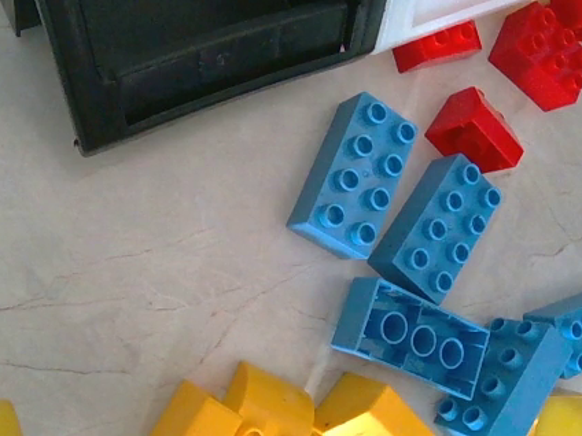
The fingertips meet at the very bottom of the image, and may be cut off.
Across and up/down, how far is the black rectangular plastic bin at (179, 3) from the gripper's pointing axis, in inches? 1.5 inches left, 2.3 inches up
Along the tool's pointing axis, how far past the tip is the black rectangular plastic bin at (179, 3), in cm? 16.2 centimeters
